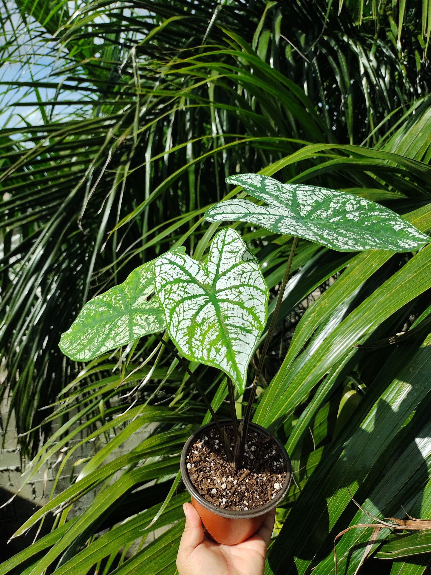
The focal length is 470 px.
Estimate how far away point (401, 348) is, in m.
0.508
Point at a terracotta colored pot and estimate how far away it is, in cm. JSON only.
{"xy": [226, 517], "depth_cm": 45.3}
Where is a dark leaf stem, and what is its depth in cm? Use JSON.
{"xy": [264, 351], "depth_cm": 43.1}
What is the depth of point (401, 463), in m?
0.456
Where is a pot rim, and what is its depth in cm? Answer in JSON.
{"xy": [233, 511], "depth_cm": 44.6}
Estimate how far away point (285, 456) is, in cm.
48.7
